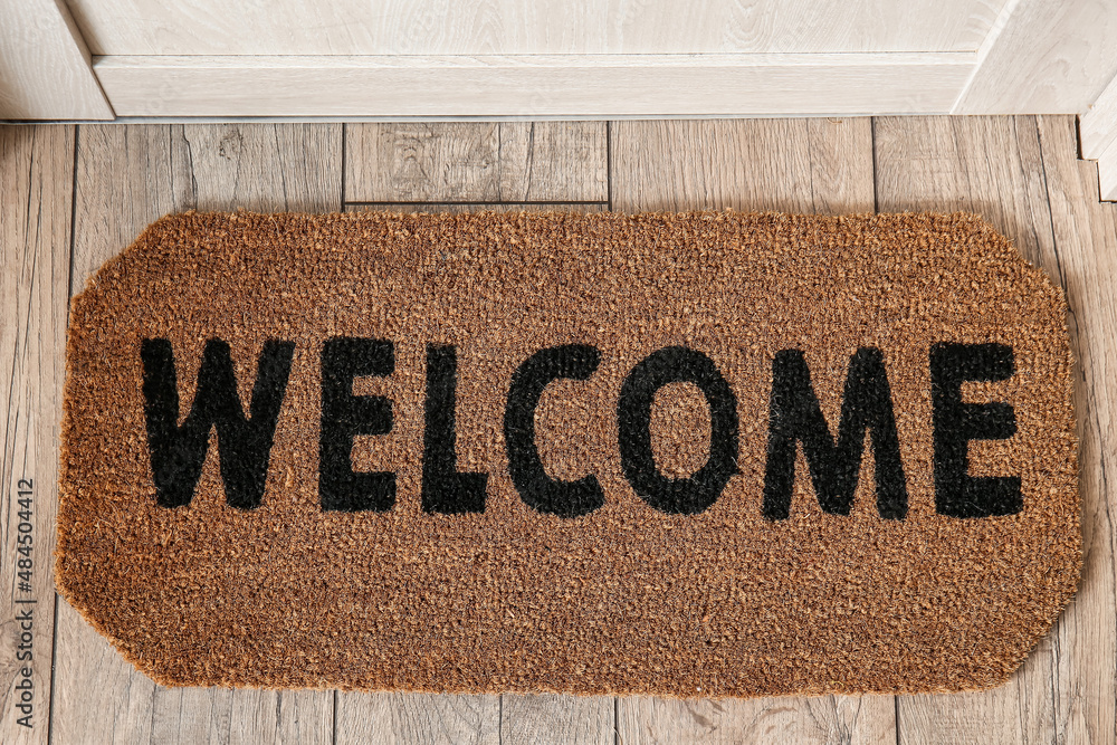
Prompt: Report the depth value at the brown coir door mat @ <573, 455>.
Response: Approximately 70.4 centimeters.

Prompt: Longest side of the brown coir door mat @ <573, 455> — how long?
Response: Around 74.0 centimeters, longest side.

